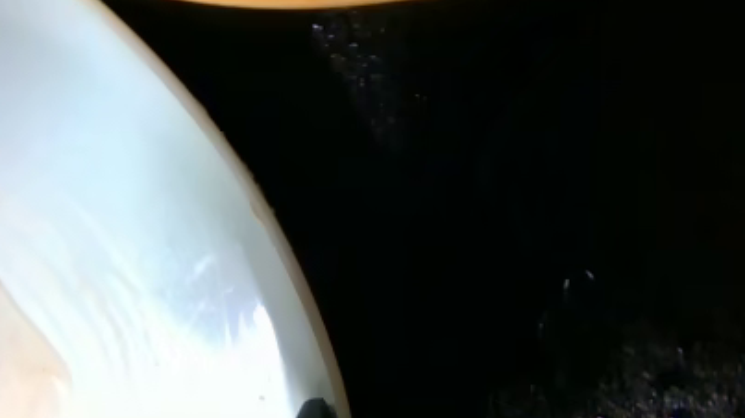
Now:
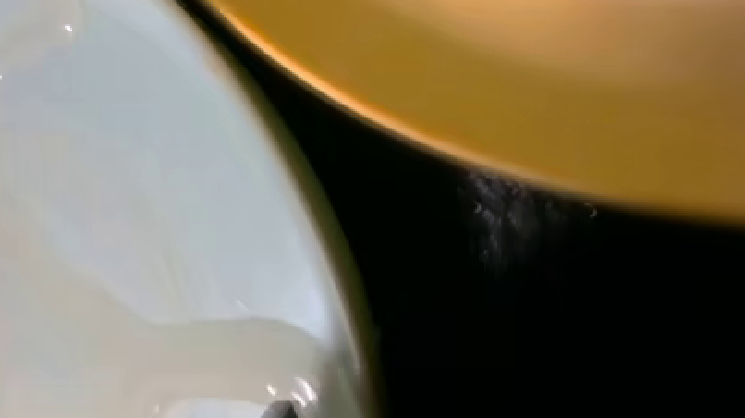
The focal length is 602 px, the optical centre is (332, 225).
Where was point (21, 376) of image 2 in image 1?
out of view
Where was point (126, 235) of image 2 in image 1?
out of view
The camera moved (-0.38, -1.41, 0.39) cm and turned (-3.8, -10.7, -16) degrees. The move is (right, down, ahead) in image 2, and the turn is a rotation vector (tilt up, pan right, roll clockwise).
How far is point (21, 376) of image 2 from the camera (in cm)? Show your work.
Match in image 1: out of view, so can't triangulate
Depth ≈ 14.8 cm
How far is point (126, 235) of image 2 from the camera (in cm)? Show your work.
Match in image 1: out of view, so can't triangulate
Depth ≈ 12.7 cm
